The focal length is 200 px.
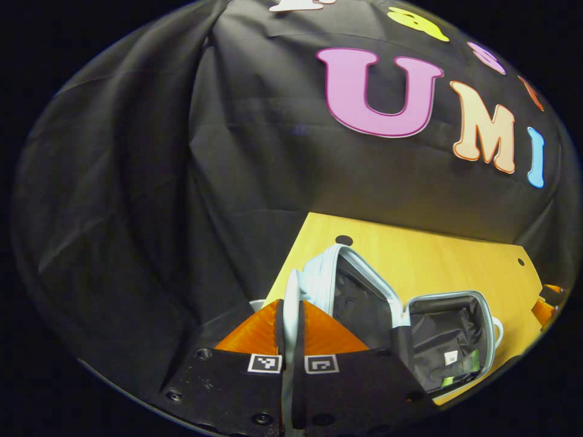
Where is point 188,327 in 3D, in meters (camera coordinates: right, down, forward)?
(-0.412, 0.487, 0.576)

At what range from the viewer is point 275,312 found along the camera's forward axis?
0.365 feet

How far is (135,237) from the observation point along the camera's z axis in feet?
1.329

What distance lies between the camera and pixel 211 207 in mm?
644

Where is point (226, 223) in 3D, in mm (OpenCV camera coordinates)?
(-242, 21, 699)

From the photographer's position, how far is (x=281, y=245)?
2.523ft

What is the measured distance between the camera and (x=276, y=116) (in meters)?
0.484

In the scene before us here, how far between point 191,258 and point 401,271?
0.671m

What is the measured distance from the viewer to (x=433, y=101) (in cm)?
31.2

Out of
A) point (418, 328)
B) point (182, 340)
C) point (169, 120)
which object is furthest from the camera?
point (182, 340)

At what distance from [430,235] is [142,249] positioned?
36.97 inches

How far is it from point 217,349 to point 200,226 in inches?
24.89

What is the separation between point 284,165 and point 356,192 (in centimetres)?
24.3

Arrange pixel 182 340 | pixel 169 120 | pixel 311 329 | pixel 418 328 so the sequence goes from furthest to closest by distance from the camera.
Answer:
1. pixel 182 340
2. pixel 169 120
3. pixel 418 328
4. pixel 311 329

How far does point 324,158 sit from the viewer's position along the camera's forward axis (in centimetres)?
53.8

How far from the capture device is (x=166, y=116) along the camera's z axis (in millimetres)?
393

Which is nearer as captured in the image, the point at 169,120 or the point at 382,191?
the point at 169,120

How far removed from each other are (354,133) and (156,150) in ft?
1.791

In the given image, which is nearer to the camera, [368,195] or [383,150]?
[383,150]

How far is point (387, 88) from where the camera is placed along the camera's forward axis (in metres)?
0.346

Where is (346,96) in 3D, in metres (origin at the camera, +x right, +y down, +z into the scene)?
(0.141, -0.362, 0.396)

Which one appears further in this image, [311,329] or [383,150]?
[383,150]

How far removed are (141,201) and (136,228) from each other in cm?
8.4
